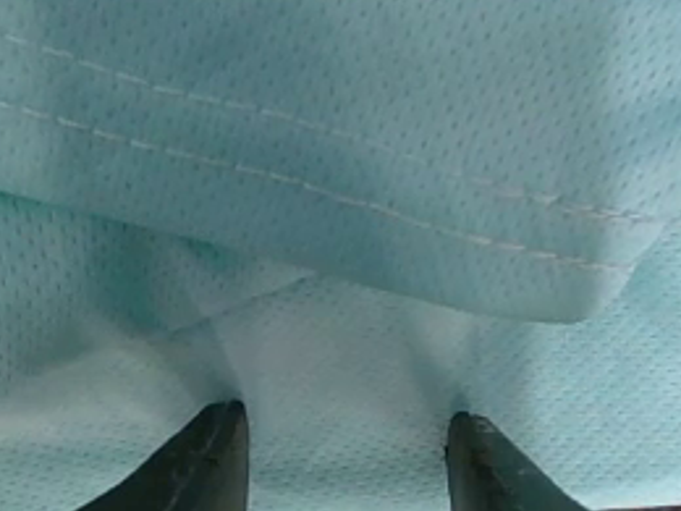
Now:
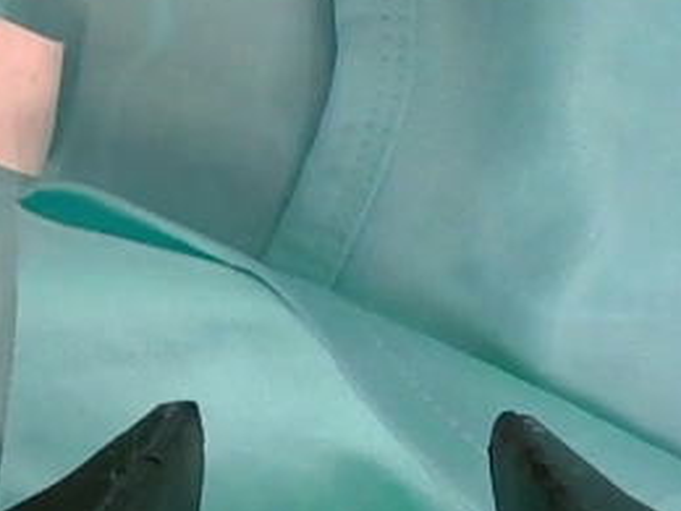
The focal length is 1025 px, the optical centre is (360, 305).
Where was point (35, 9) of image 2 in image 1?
out of view
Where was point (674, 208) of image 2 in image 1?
out of view
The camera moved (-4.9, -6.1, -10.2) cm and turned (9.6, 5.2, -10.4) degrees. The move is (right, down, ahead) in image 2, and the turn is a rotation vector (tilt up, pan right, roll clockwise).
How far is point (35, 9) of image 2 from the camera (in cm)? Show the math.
Same point in image 1: out of view, so can't triangulate
Depth by eye ≈ 17.9 cm
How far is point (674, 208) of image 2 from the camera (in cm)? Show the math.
Same point in image 1: out of view, so can't triangulate
Depth by eye ≈ 19.8 cm
